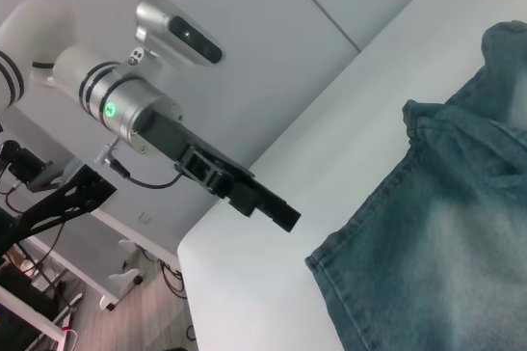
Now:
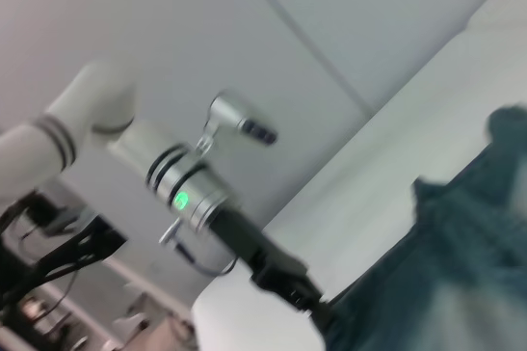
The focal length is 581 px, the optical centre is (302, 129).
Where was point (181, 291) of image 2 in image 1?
[168, 233]
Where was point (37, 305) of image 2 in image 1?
[31, 264]
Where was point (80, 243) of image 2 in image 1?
[65, 195]
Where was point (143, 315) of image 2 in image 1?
[137, 270]
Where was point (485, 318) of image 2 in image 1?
[484, 231]
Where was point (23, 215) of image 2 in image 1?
[6, 171]
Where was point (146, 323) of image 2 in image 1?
[141, 278]
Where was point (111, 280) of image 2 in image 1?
[104, 236]
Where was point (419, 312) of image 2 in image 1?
[414, 232]
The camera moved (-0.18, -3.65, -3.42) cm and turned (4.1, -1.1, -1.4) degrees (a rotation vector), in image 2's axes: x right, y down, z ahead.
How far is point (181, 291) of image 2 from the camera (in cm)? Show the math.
Same point in image 1: (168, 233)
Lens distortion: small
With the camera's turn undone = (168, 233) rotated by (-4.1, 1.1, 1.4) degrees = (175, 273)
Disparity in y = 273 − 291 = -18 px
Pixels from centre = 273 − 129 = 144 px
Depth = (focal length × move down − pixels from centre × move ahead) / disparity = (581 × (-3.65) − 144 × (-3.42)) / (-18) = (-2120.65 − (-492.48)) / (-18) = -1628.17 / (-18) = 90.5 cm
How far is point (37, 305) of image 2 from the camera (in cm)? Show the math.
Same point in image 1: (31, 264)
Lens distortion: small
With the camera's turn undone = (31, 264) rotated by (-4.1, 1.1, 1.4) degrees = (36, 301)
Disparity in y = 301 − 305 = -4 px, too small to triangulate
Depth by eye ≈ 433.0 cm
